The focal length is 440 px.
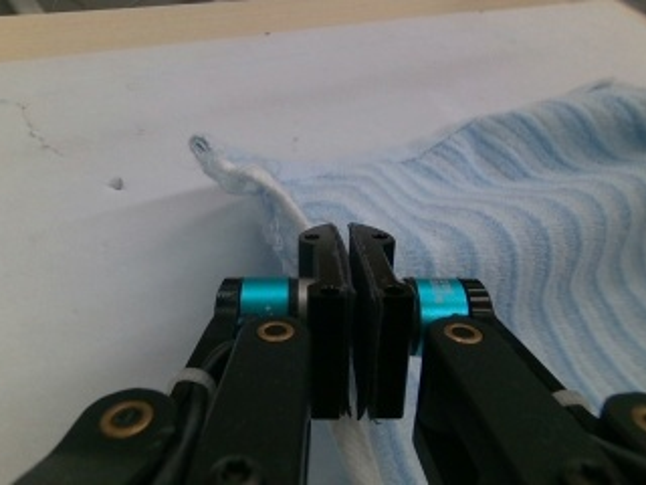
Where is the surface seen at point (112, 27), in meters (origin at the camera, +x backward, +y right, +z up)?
(-0.243, -0.121, 0.123)

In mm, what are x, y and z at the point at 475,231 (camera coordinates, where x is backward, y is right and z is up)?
(-190, 64, 5)

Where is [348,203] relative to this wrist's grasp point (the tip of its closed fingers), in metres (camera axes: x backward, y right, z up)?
(-0.075, 0.007, 0.024)

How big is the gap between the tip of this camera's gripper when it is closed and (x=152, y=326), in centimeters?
6.7

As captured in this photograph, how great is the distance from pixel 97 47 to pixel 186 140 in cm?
8.4

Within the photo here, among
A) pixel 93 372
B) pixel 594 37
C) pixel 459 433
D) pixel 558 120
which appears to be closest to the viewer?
pixel 459 433

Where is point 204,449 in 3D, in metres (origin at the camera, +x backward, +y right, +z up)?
(-0.049, -0.013, -0.024)

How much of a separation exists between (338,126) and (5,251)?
157mm

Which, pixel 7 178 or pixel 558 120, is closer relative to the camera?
pixel 7 178

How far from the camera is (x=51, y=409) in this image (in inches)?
4.63

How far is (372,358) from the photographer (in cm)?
8.3

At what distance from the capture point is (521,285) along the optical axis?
18.3 cm

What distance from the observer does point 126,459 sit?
4.8cm

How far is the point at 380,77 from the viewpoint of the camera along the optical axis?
26.8cm

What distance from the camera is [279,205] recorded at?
16.2 centimetres

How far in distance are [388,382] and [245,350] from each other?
31 millimetres

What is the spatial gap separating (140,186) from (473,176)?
0.515 feet

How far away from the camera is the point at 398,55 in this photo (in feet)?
0.955

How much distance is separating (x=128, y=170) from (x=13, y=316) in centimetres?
7.2

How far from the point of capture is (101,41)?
0.227 meters

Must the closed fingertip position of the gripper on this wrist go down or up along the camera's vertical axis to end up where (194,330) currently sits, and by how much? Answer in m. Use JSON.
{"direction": "down", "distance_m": 0.021}

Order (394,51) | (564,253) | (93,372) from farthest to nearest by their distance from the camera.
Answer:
(394,51)
(564,253)
(93,372)

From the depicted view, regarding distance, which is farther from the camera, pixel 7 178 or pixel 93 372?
pixel 7 178

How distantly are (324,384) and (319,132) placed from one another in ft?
0.527

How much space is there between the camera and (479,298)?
84 mm

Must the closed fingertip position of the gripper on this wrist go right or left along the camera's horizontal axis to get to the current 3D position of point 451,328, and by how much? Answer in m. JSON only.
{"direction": "right", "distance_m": 0.018}

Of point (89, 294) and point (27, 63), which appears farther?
point (27, 63)
